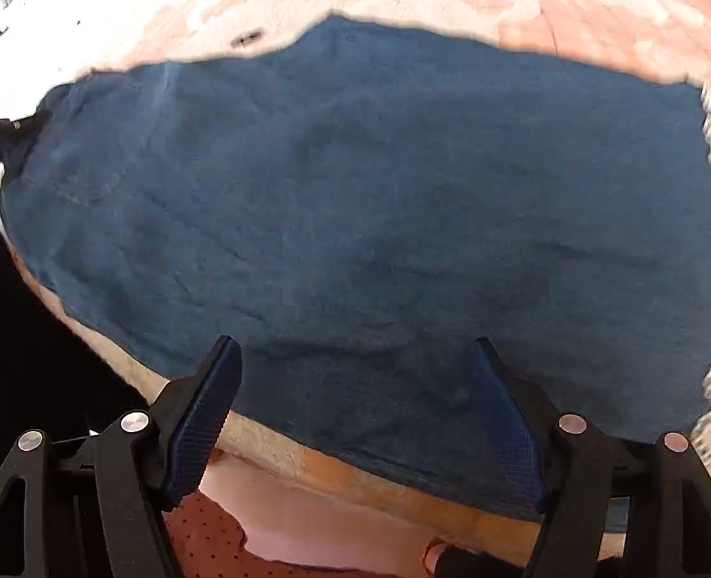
Check which of the point at x=170, y=122 and the point at x=252, y=30 is farther from the camera. the point at x=252, y=30
Is the point at x=505, y=254 further back in the scene than the point at x=514, y=10? Reply YES or NO. NO
The point at x=429, y=95 is less than 40 cm from camera, true? Reply YES or NO. YES
what is distance of the point at x=235, y=116 to the camera around 19.0 cm
What's the depth to the point at x=319, y=401? around 12.7 cm
Using depth, how far is the point at x=514, y=10 from the point at x=252, y=30? around 22.8 cm
